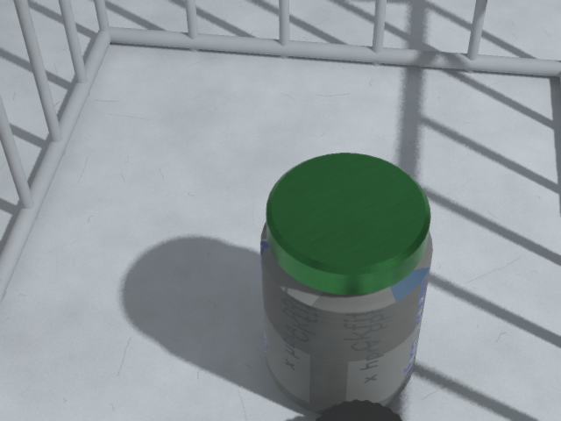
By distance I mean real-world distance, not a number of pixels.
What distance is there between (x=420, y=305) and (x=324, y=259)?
0.053 m

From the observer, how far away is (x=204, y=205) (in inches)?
18.40

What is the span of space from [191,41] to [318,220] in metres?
0.245

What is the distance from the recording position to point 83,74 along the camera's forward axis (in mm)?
513

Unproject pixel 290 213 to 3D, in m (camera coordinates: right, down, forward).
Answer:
(0.004, 0.001, 0.332)

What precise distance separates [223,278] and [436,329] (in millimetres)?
100

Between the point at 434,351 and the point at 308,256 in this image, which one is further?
the point at 434,351

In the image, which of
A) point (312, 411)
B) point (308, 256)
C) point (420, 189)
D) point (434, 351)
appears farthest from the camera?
point (434, 351)

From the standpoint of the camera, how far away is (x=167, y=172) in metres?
0.483

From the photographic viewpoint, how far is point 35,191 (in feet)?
1.514

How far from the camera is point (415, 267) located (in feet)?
1.084

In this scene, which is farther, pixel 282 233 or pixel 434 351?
pixel 434 351

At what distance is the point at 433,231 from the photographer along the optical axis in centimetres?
45.4

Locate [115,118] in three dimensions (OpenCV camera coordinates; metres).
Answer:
(-0.090, -0.050, 0.512)

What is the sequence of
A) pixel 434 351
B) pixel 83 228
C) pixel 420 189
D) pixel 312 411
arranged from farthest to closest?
1. pixel 83 228
2. pixel 434 351
3. pixel 312 411
4. pixel 420 189

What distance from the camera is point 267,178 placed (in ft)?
1.573

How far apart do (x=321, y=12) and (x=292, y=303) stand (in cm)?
28.5

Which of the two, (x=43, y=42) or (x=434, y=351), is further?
(x=43, y=42)

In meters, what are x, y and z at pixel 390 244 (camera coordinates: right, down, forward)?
(0.038, 0.012, 0.321)

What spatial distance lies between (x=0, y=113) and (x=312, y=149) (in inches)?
6.42

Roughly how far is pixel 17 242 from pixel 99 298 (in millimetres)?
49

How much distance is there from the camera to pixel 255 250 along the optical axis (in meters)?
0.447

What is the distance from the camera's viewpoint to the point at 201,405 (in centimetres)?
39.1
